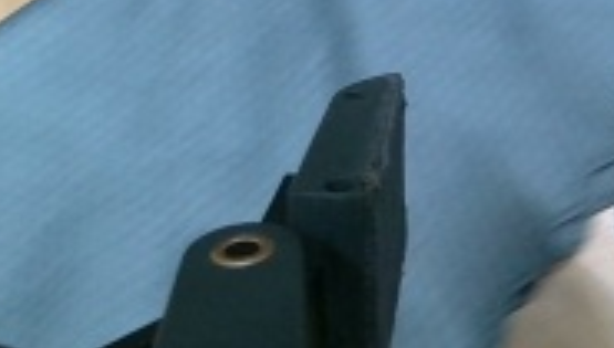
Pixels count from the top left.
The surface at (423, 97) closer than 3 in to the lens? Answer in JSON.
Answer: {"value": false}
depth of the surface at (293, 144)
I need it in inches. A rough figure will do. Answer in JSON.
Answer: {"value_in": 6}
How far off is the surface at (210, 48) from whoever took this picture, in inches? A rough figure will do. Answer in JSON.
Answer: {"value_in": 6}
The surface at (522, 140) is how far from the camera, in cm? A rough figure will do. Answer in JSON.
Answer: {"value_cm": 13}
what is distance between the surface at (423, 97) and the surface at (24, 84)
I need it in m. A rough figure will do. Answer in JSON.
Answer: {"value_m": 0.09}
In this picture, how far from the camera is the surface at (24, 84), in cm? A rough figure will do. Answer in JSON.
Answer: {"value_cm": 17}
